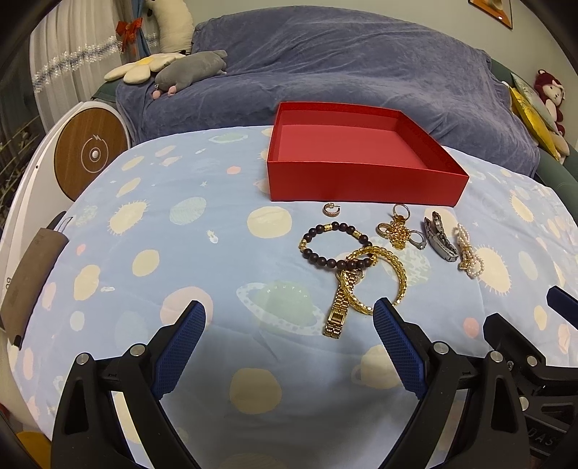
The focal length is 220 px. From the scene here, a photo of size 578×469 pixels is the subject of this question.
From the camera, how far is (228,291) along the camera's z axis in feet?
0.567

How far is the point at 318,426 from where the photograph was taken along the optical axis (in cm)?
10.5

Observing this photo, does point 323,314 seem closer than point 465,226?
Yes

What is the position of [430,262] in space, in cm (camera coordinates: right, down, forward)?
(13.3, 1.9, 18.4)

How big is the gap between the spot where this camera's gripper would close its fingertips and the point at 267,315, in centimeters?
3.8

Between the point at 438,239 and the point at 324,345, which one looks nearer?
the point at 324,345

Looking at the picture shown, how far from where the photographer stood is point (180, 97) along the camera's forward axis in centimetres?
76.6

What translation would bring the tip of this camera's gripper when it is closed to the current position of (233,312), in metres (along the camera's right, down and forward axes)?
(-0.043, 0.018, 0.030)

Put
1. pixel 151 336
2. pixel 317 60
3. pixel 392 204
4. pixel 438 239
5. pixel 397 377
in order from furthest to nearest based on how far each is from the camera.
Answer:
pixel 317 60 → pixel 392 204 → pixel 438 239 → pixel 151 336 → pixel 397 377

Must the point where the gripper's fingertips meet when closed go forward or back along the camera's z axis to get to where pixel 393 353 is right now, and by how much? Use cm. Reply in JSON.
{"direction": "back", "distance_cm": 4.6}

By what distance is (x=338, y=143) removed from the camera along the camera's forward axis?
337 mm

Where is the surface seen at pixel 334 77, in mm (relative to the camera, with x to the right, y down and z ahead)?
(192, -718, 764)

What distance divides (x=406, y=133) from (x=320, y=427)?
1.458 ft

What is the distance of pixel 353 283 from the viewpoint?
0.171 meters

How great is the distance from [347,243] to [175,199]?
8.41 inches

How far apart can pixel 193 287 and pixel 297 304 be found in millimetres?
88

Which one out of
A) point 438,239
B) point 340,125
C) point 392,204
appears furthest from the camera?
point 340,125

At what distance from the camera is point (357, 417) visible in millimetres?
107

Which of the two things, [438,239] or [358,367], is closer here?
[358,367]

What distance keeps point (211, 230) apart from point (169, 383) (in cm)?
17.1

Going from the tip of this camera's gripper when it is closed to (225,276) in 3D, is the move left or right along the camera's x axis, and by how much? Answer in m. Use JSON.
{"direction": "left", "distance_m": 0.055}

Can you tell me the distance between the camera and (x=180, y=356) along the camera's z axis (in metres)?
0.080

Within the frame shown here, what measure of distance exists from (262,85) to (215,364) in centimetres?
93.6

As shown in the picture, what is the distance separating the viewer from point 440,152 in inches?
9.83

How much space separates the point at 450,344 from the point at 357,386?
84 millimetres

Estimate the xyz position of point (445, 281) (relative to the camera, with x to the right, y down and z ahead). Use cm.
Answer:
(14.4, 3.6, 16.9)

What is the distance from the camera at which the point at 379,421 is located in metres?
0.103
